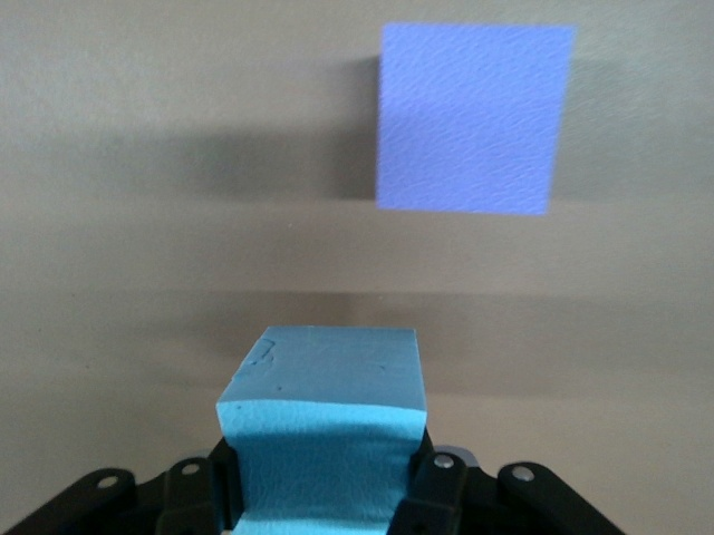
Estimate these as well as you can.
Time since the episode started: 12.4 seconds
The spot at pixel (289,426) is how far from the purple block at (469,117)? A rough figure will do.
11 centimeters.
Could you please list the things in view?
There is a light blue block, a purple-blue block and a black gripper over a plain greyish surface.
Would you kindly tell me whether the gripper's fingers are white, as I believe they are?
Black
Would you say the spot at pixel (291,469) or the spot at pixel (180,487) is farther from the camera?
The spot at pixel (291,469).
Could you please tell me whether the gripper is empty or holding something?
Holding
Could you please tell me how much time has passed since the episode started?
12.4 seconds
